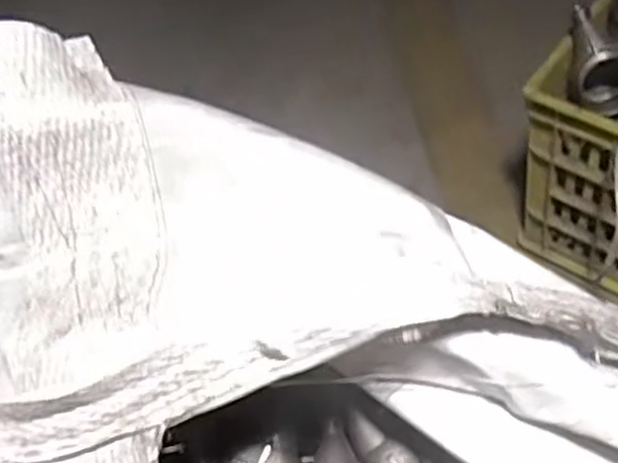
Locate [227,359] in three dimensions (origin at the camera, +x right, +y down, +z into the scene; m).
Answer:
(-0.053, 0.087, 0.514)

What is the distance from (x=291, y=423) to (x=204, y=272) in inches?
9.57

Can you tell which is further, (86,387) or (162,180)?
(162,180)

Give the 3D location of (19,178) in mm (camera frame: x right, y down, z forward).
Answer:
(-196, -33, 569)

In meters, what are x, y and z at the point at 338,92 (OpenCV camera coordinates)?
(0.062, -0.259, 1.471)

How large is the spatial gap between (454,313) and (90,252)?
274mm

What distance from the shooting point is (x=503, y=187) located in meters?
1.260

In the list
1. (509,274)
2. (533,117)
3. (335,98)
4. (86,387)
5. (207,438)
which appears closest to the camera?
(86,387)

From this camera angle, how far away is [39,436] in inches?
20.57

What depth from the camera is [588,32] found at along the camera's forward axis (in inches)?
36.52

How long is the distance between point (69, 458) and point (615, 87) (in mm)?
800

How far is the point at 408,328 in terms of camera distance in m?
0.502

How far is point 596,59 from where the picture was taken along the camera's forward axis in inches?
36.21

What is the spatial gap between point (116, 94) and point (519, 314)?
325 millimetres

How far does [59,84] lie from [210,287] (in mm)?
174

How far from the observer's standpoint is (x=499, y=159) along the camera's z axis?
4.251 ft

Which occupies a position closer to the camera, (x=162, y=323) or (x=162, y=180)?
(x=162, y=323)

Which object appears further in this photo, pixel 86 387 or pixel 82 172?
pixel 82 172

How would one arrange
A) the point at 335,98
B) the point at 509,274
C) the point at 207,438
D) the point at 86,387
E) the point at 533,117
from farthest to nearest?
1. the point at 335,98
2. the point at 533,117
3. the point at 207,438
4. the point at 509,274
5. the point at 86,387

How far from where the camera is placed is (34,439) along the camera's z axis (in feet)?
1.713

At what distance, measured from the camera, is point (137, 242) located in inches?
23.10

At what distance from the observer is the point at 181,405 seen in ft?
1.687

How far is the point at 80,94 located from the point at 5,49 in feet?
0.169
